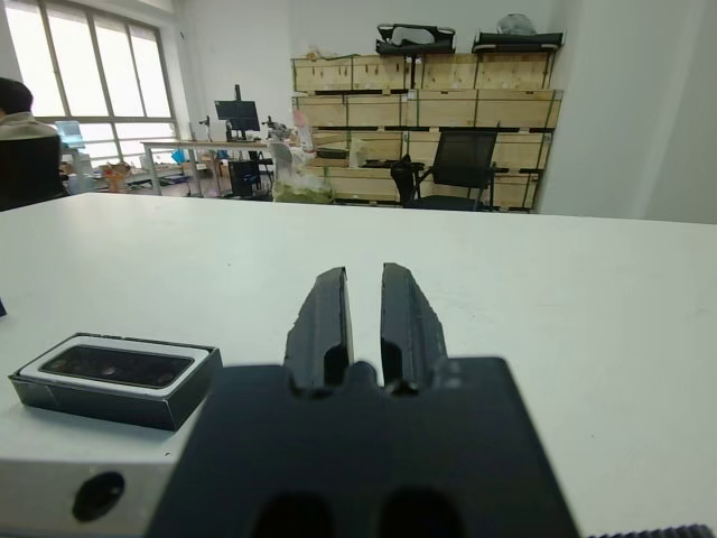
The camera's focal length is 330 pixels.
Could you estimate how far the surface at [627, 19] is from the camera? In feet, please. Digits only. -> 5.8
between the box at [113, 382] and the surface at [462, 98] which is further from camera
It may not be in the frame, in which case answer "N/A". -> surface at [462, 98]
